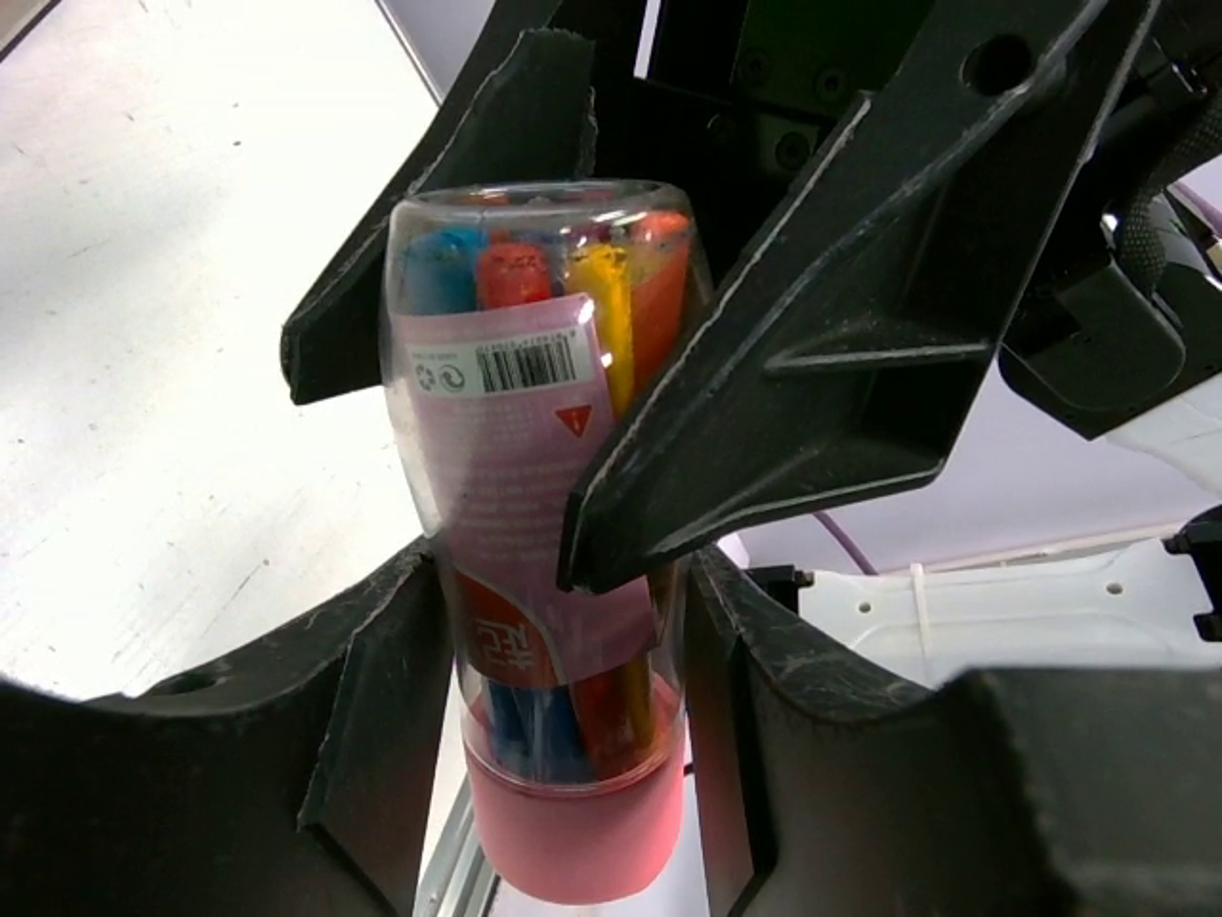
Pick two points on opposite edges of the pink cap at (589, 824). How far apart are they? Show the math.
Real span ≈ 3.7 cm
Edge pixels: (479, 830), (681, 820)
Apparent span = √((681 - 479)² + (830 - 820)²) = 202 px
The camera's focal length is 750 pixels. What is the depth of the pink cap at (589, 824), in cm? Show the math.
Distance from the camera = focal length × real span / apparent span = 750 × 3.7 / 202 = 13.7 cm
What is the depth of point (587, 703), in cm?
11.5
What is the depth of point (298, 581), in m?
0.33
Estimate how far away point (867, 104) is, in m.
0.09
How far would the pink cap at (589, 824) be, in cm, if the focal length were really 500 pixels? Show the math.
Distance from the camera = focal length × real span / apparent span = 500 × 3.7 / 202 = 9.2 cm
